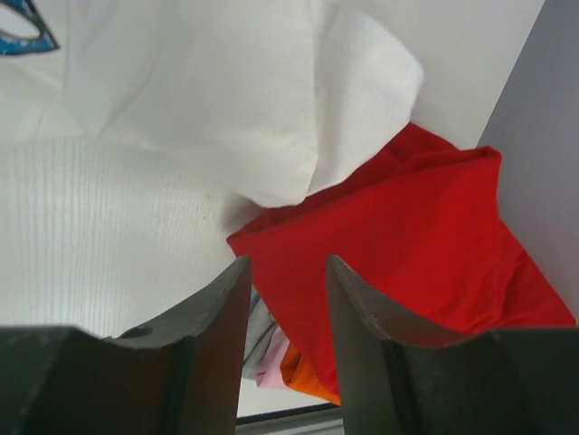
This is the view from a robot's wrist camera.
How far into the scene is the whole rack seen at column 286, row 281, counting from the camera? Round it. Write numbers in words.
not in the image
Locate a red t-shirt with one point.
column 407, row 236
